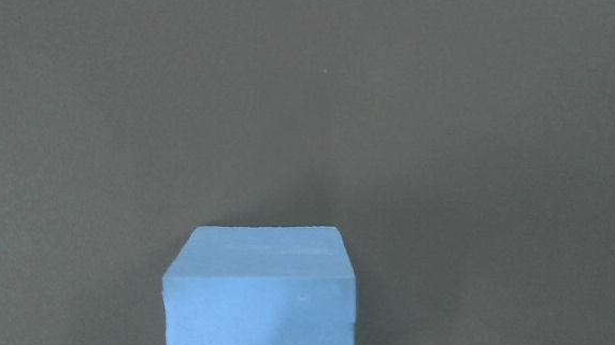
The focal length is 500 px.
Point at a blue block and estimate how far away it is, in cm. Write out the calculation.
Location: (260, 298)
Edges: (166, 318), (354, 318)
Span in pixels = 354 - 166 = 188 px
Physical span ≈ 5.6 cm
Distance from the camera = focal length * physical span / span in pixels = 500 * 5.6 / 188 = 14.9 cm
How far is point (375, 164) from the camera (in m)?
0.210
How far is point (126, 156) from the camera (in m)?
0.207
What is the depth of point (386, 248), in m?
0.214
